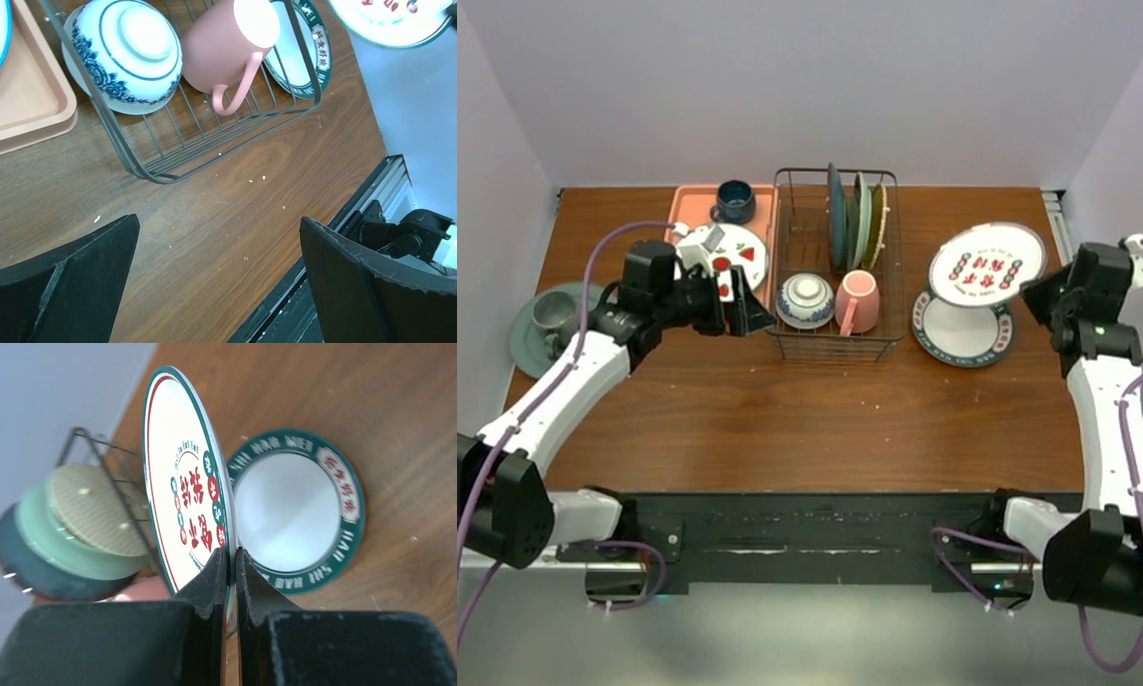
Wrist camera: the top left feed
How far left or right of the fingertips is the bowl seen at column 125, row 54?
left by 8.4 centimetres

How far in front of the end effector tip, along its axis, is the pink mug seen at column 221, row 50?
19.6 centimetres

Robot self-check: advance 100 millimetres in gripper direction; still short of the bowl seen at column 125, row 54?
yes

